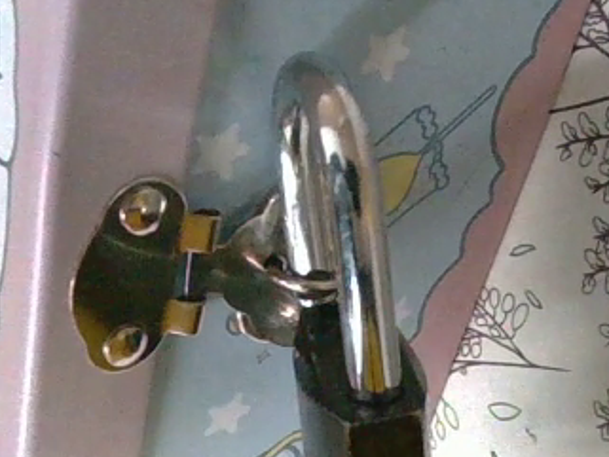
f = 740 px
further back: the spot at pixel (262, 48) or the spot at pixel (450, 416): The spot at pixel (450, 416).
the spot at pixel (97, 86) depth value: 0.081 m.
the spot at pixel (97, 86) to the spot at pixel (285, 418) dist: 0.059 m.
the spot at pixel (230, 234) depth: 0.096 m.
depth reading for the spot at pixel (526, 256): 0.116 m.
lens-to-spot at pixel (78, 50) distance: 0.078 m.
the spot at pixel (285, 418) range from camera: 0.115 m.
